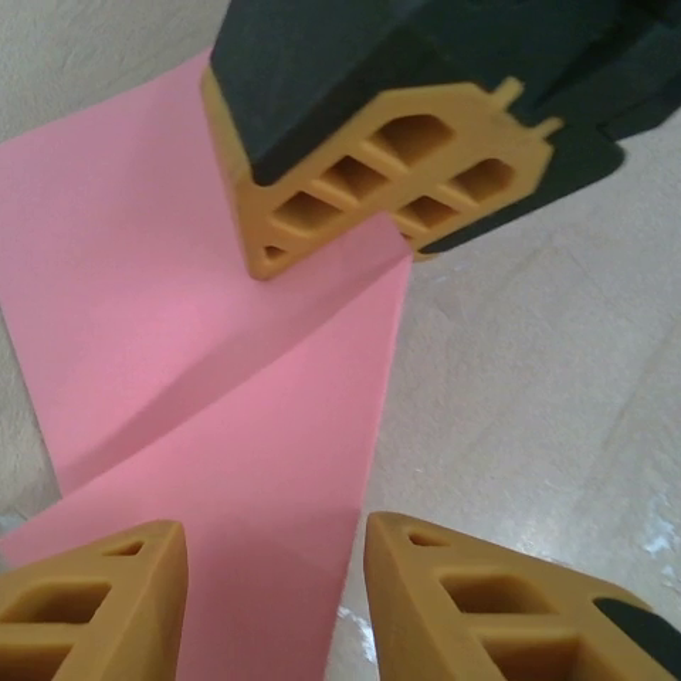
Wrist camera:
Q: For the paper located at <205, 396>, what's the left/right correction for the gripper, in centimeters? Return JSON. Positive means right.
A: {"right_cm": -1.7}
